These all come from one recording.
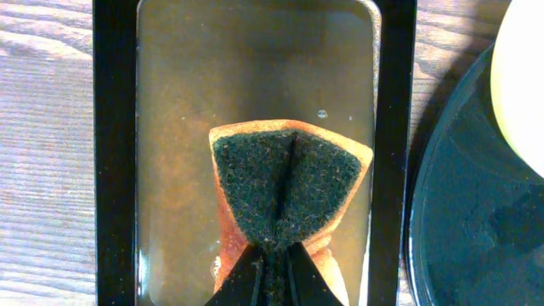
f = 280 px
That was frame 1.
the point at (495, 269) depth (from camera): 21 cm
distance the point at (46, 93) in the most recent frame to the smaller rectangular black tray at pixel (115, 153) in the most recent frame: 8 cm
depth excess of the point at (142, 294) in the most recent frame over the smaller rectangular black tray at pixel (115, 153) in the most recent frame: 3 cm
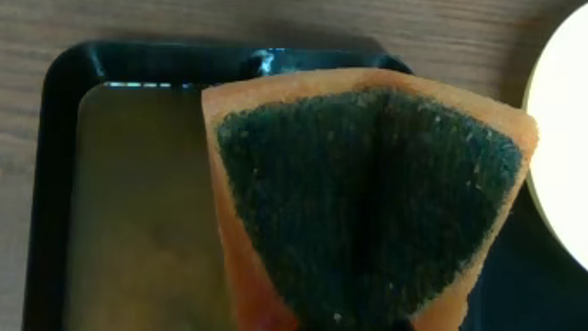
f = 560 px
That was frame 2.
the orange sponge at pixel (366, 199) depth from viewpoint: 8 cm
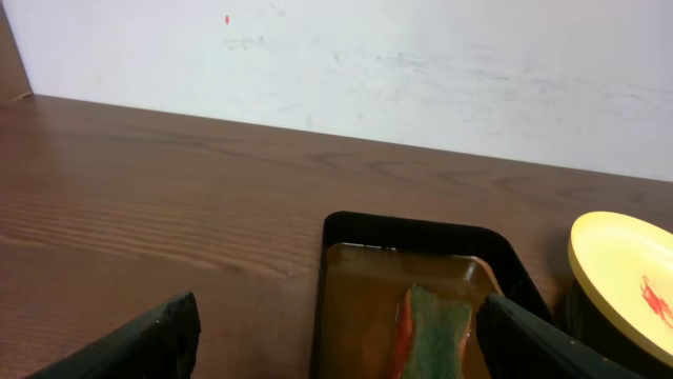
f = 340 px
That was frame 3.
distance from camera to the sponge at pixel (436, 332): 25 cm
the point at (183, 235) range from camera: 35 cm
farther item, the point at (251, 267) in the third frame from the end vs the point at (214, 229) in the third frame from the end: the point at (214, 229) in the third frame from the end
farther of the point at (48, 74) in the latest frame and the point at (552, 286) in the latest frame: the point at (48, 74) in the latest frame
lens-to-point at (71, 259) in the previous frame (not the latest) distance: 29 cm
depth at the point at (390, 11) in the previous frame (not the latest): 35 cm
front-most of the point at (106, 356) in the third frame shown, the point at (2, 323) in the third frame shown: the point at (106, 356) in the third frame shown
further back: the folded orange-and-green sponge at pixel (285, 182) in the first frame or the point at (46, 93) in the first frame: the point at (46, 93) in the first frame
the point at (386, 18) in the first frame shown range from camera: 19 cm
